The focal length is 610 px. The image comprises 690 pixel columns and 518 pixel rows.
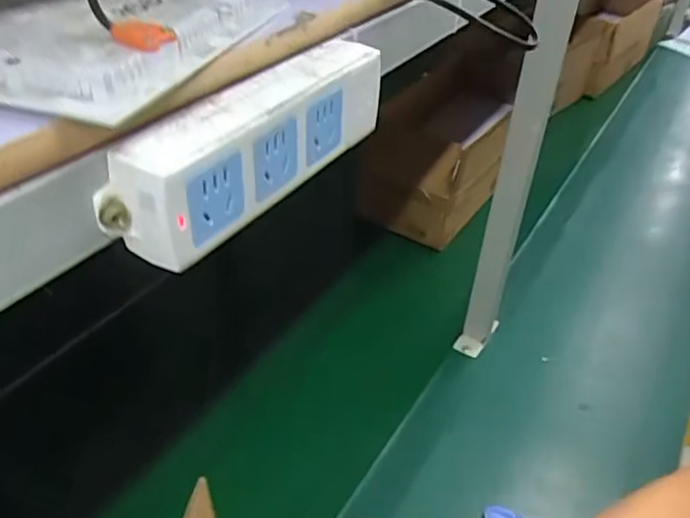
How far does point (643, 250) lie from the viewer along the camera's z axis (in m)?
1.38

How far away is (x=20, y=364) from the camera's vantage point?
99.7 cm

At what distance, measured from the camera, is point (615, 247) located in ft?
4.45

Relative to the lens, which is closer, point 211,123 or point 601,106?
point 211,123

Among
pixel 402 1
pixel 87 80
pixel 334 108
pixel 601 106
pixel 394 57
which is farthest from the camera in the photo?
pixel 601 106

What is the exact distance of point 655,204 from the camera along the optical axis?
1.42 m

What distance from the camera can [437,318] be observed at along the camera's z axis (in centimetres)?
138.0

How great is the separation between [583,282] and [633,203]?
0.31 meters

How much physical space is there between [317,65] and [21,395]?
0.93 m

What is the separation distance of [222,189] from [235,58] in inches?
2.80

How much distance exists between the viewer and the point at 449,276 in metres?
1.34

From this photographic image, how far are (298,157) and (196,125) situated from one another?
0.07 m

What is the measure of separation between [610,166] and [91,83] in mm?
1402

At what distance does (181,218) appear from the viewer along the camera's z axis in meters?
0.25

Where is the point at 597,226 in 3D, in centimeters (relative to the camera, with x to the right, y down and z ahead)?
(55.0, -7.1, 134.1)

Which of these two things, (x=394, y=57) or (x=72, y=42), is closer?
(x=72, y=42)

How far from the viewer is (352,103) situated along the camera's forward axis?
13.52 inches

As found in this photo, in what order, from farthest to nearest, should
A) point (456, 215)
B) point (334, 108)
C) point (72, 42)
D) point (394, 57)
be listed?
point (456, 215) > point (394, 57) > point (334, 108) > point (72, 42)

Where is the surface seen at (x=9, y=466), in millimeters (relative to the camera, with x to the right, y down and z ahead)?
(-570, 353, 1046)

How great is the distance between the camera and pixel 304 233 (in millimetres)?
1153

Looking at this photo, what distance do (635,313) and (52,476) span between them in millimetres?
1171

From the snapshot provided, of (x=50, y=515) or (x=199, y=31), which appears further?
(x=50, y=515)

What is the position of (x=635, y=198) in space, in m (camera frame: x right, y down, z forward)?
(0.687, -0.143, 1.451)
